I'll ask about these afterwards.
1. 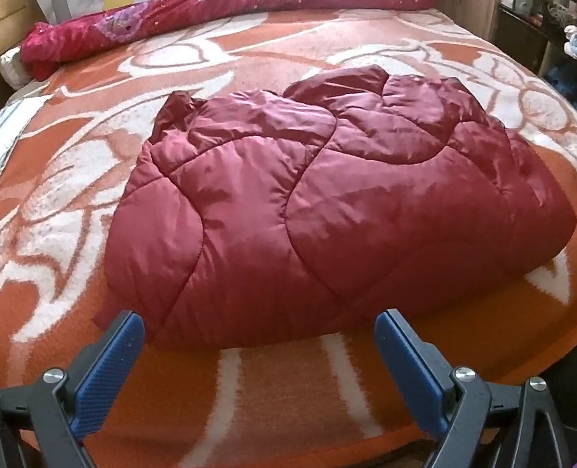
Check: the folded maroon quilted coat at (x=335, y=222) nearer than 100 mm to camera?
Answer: no
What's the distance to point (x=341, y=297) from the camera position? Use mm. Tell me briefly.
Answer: Somewhere near 193 mm.
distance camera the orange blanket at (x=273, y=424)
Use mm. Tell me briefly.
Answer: Around 226 mm.
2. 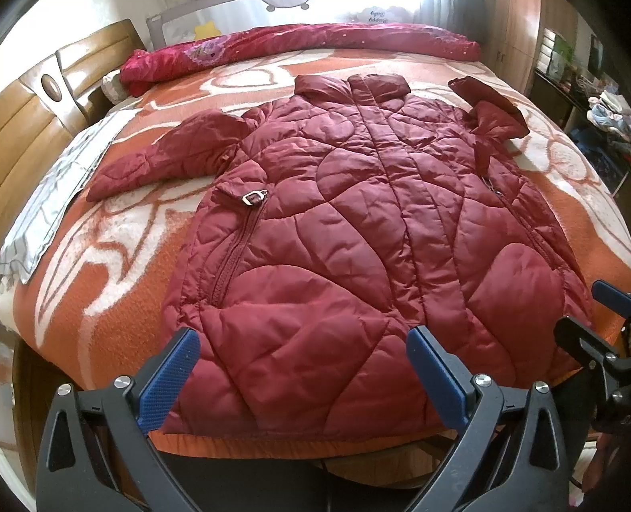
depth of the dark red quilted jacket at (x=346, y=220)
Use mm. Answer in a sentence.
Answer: The depth is 238 mm.
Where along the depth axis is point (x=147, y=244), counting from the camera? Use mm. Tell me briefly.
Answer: 289 mm, roughly.
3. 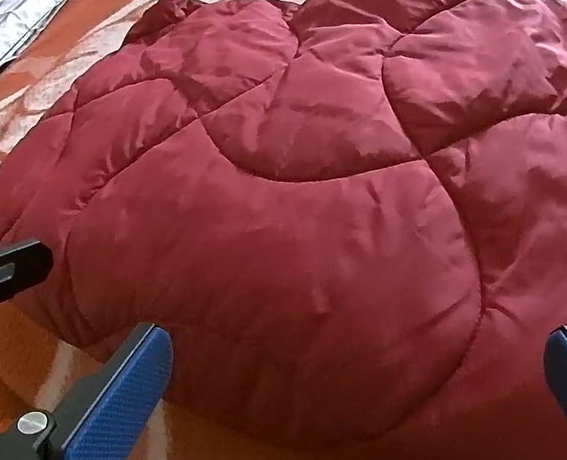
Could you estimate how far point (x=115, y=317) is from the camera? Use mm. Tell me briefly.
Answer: Close to 208 mm.
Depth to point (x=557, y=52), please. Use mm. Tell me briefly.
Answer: Around 201 mm.
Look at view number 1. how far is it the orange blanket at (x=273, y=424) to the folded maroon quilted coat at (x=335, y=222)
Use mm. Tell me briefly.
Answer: About 185 mm.
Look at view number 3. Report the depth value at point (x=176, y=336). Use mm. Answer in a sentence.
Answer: Point (x=176, y=336) sits about 190 mm away.
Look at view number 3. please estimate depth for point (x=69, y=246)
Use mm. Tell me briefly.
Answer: 229 mm from the camera.
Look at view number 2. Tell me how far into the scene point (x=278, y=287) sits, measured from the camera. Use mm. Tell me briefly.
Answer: About 200 mm from the camera.
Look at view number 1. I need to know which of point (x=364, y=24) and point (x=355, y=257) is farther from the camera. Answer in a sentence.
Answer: That's point (x=364, y=24).
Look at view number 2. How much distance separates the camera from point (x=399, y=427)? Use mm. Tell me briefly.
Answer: Looks like 150 mm.
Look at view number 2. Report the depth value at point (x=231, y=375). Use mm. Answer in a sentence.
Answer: The camera is 160 mm from point (x=231, y=375).
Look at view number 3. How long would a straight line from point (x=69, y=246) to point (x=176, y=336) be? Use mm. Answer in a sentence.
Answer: My estimate is 88 mm.
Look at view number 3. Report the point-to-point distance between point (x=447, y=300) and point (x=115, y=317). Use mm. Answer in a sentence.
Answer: It's about 152 mm.
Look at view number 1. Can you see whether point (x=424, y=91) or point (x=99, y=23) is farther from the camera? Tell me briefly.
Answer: Probably point (x=99, y=23).
